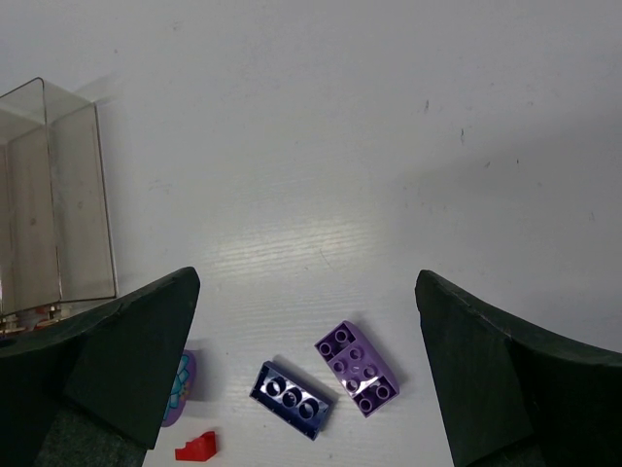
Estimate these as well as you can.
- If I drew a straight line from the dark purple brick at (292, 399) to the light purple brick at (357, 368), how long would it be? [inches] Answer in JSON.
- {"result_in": 2.6}
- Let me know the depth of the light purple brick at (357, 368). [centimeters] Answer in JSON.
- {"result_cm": 28.3}
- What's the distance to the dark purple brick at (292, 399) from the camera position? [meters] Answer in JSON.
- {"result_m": 0.309}
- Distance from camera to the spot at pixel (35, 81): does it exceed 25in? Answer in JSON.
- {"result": false}
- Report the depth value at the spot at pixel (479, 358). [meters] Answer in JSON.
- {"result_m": 0.089}
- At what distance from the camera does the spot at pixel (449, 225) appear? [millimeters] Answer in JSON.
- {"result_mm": 287}
